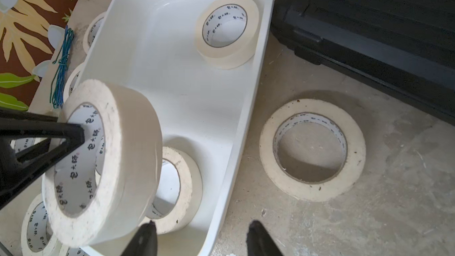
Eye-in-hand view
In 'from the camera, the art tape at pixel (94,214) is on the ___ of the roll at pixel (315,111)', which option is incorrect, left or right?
Right
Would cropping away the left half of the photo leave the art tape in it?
No
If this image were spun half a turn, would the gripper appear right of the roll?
Yes
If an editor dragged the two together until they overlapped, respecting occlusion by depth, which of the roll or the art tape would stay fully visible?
The art tape
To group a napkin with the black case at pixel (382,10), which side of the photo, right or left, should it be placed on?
Right
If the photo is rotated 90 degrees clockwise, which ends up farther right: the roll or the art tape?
The roll
